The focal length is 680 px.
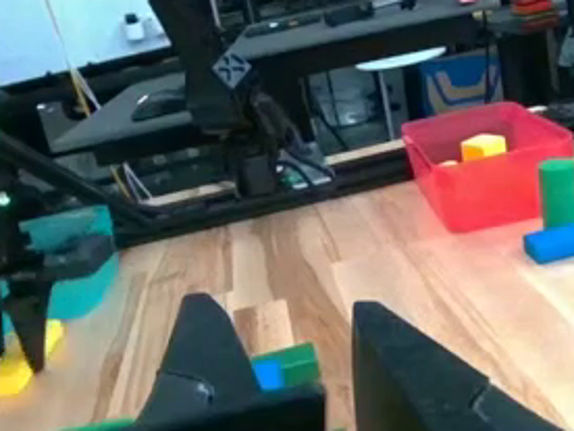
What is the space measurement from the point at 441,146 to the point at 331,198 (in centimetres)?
13.7

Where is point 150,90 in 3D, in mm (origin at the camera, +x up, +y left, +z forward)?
(281, 306, 1526)

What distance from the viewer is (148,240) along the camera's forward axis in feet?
2.538

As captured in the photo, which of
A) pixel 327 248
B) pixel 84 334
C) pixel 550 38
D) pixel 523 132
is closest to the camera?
pixel 84 334

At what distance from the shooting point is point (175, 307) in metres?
0.594

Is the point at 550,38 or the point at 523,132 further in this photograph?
the point at 550,38

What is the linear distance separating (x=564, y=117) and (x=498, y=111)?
0.374 feet

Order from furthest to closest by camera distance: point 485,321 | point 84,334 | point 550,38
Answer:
1. point 550,38
2. point 84,334
3. point 485,321

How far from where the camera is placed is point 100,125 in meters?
1.244

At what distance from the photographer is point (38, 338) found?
1.690ft

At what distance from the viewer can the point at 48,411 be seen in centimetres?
47.6

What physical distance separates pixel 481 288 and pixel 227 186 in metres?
0.449

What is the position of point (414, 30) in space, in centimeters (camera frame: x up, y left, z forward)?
(29.9, -20.7, 108.5)

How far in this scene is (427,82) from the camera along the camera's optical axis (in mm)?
3327

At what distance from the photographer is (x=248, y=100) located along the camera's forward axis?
73.2 cm

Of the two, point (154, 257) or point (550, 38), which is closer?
point (154, 257)

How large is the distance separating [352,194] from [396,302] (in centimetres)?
27.9

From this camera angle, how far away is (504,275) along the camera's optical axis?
514mm

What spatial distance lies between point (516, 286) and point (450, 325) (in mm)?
68

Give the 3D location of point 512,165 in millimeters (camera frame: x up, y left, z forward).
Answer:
(43, -195, 578)

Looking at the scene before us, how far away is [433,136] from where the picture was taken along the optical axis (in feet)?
2.435

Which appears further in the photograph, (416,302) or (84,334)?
(84,334)

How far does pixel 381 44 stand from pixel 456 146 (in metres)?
0.406
